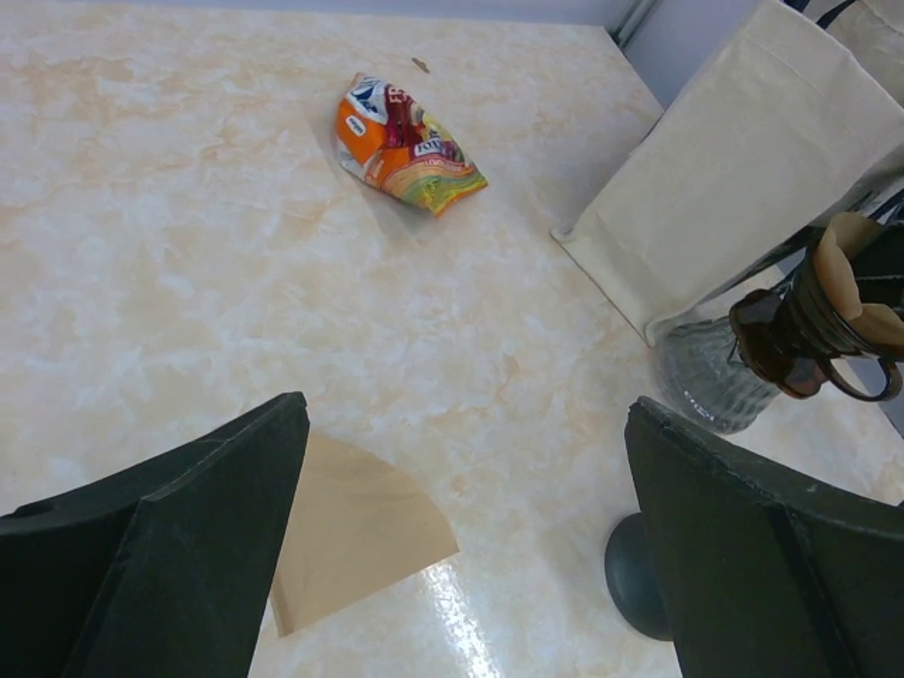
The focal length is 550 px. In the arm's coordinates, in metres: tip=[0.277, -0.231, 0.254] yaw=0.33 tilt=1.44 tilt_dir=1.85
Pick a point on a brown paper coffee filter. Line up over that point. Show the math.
Brown paper coffee filter: pixel (834, 267)
Going straight down, the gripper lands at: (324, 558)
Error right in the picture ≈ 0.278 m
Error up in the picture ≈ 0.169 m
Picture right, in the arm's axes = (cos(yaw), sin(yaw)) = (cos(0.33), sin(0.33)) = (0.946, 0.324)
Picture up, in the arm's axes = (-sin(yaw), cos(yaw)) = (-0.324, 0.946)
Move = error right · picture right + error up · picture up = 0.278 · (0.946, 0.324) + 0.169 · (-0.324, 0.946) = (0.208, 0.250) m
Goal = tip + move = (0.277, -0.231) + (0.208, 0.250) = (0.485, 0.019) m
Distance to move = √(0.208² + 0.250²) = 0.325 m
Lined up before the move (within 0.02 m)? 0.325 ≥ 0.02, so no
